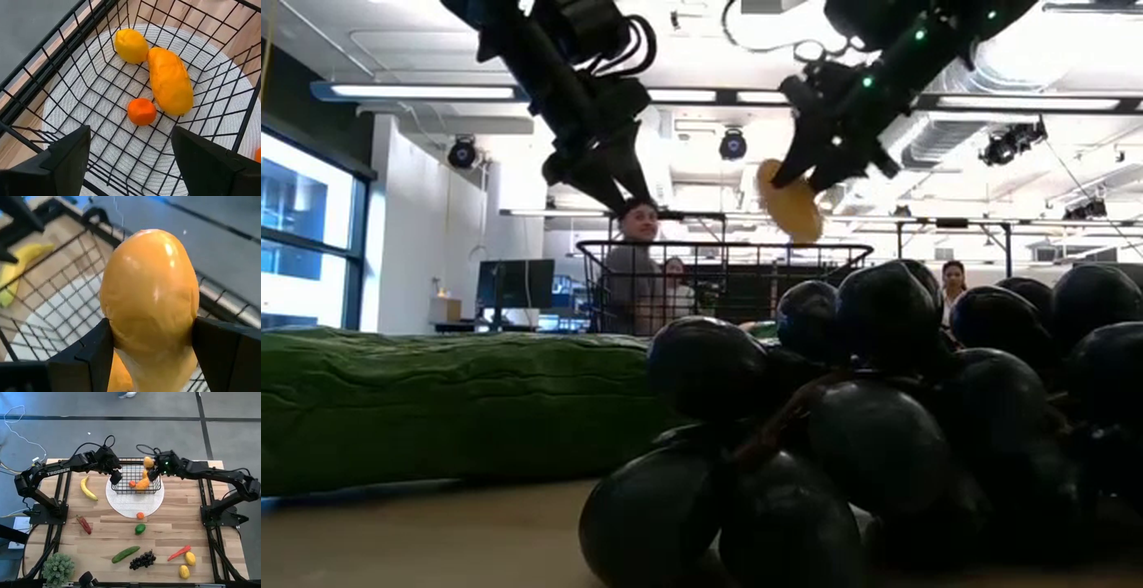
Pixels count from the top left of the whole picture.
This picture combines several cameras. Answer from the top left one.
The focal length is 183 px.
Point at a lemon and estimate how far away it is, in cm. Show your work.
Position in the image: (130, 45)
Opposite edges: (131, 29), (131, 64)
Span in pixels = 64 - 29 = 35 px
Physical span ≈ 5.6 cm
Distance from the camera = focal length × physical span / span in pixels = 183 × 5.6 / 35 = 29.3 cm
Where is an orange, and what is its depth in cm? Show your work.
Position in the image: (141, 111)
Opposite edges: (127, 112), (156, 112)
Span in pixels = 156 - 127 = 29 px
Physical span ≈ 4.3 cm
Distance from the camera = focal length × physical span / span in pixels = 183 × 4.3 / 29 = 27.1 cm
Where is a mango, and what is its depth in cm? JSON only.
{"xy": [170, 78], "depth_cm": 26.2}
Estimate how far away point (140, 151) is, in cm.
28.3
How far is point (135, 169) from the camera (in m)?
0.273
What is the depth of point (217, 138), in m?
0.297
